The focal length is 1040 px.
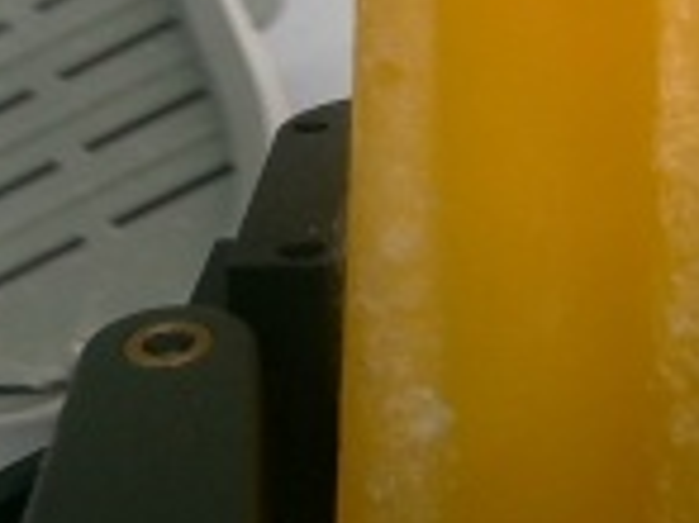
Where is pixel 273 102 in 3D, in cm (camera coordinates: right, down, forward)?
(-1.3, -2.9, 18.7)

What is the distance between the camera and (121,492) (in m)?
0.065

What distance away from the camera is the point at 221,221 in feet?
0.631

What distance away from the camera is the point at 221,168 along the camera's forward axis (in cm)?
19.5

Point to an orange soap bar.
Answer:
(553, 211)

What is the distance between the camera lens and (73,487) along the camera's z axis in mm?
65

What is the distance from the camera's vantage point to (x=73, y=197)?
202mm

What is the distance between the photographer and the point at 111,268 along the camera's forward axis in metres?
0.197

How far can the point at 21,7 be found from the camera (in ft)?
0.700

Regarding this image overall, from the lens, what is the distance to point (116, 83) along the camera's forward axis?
205 mm
